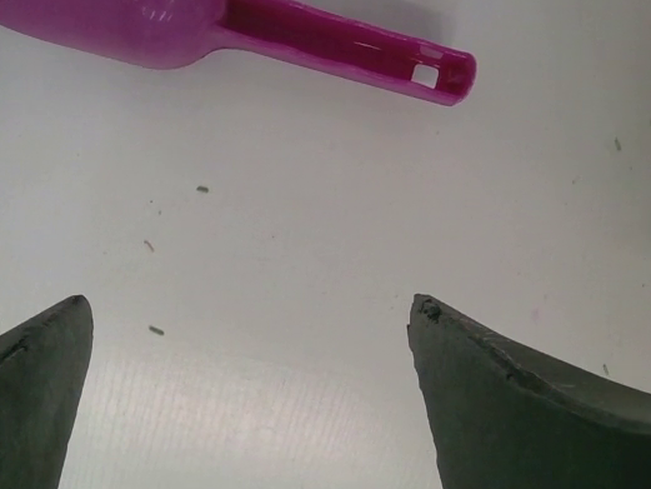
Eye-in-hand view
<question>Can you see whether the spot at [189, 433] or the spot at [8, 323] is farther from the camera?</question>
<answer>the spot at [189, 433]</answer>
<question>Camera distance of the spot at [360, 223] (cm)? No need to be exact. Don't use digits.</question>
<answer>twenty-seven centimetres</answer>
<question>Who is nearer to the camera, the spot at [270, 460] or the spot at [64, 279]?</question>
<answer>the spot at [64, 279]</answer>
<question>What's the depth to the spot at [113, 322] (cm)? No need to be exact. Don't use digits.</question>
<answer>twenty-four centimetres</answer>
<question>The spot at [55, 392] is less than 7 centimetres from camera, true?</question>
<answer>no</answer>
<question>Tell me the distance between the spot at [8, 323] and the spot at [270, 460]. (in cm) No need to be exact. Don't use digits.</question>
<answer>fifteen centimetres</answer>
